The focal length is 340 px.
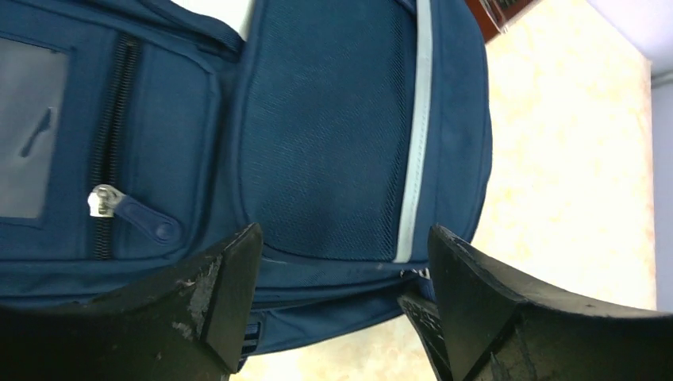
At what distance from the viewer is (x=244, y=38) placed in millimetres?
192

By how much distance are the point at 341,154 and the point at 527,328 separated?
144 mm

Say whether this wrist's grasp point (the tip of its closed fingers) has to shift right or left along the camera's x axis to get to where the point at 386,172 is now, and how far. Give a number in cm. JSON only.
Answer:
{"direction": "right", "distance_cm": 2.7}

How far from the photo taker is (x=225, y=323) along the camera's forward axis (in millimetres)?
107

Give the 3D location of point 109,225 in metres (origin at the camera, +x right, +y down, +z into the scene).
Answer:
(-0.107, 0.016, 0.157)

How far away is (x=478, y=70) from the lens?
24.5 centimetres

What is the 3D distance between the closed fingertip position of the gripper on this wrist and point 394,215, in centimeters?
6.5

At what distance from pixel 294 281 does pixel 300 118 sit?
0.097 metres

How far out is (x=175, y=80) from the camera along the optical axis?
17.1cm

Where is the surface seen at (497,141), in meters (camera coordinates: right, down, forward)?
(0.208, -0.065, 0.458)

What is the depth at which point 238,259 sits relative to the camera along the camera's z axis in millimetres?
117

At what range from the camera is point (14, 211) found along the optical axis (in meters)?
0.144

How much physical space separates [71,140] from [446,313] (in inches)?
6.88

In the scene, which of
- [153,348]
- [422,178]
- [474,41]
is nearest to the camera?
[153,348]

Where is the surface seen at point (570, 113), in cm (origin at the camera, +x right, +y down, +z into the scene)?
(37.2, -12.5, 55.5)

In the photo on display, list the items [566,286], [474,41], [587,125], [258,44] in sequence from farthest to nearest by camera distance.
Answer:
[587,125], [566,286], [474,41], [258,44]

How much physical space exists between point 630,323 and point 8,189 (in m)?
0.205

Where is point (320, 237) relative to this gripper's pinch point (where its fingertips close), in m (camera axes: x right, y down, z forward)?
(-0.012, 0.006, 0.038)

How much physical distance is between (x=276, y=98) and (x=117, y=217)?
0.097 meters

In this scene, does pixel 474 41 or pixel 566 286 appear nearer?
pixel 474 41

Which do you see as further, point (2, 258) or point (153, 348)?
point (2, 258)

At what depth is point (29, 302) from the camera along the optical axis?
152 mm

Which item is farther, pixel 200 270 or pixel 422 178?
pixel 422 178

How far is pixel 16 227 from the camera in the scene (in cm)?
14.4

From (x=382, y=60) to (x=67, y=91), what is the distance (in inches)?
6.73

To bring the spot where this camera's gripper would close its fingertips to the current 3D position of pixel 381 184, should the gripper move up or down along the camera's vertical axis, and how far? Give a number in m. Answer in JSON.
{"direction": "up", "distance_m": 0.023}

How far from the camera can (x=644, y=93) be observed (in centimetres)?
70.3
